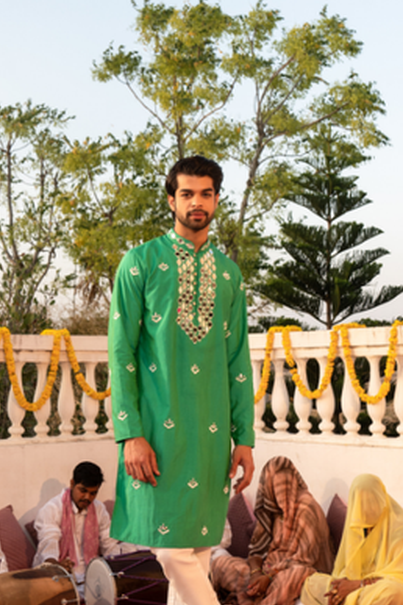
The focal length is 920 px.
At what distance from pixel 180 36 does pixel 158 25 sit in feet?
1.63

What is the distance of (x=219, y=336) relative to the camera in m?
3.14

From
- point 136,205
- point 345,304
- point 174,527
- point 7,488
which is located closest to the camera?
point 174,527

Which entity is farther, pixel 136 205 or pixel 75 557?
pixel 136 205

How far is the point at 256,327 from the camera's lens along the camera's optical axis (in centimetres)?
1743

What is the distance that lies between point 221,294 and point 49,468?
3.23 meters

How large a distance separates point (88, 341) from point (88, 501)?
54.6 inches

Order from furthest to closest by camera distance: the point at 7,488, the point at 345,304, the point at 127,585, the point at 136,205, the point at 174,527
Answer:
the point at 345,304
the point at 136,205
the point at 7,488
the point at 127,585
the point at 174,527

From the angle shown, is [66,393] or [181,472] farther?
[66,393]

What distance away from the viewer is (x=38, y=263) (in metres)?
14.5

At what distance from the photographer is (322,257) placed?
18.4 metres

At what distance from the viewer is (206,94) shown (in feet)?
49.2

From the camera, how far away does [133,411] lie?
9.80 feet

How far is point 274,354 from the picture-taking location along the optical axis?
20.7ft

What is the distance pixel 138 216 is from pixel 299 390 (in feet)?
28.4

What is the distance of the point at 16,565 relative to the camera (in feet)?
17.3

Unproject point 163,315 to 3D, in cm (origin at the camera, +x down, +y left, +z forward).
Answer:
(4, 13, 304)

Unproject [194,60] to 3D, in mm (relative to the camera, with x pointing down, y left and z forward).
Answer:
(-4014, 108, 14966)

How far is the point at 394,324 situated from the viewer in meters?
5.51

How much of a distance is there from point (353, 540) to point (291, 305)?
1358 centimetres

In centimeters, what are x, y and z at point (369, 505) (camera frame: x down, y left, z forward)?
(101, -84, 489)

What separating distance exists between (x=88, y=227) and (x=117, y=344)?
1122 centimetres

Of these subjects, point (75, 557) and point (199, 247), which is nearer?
point (199, 247)
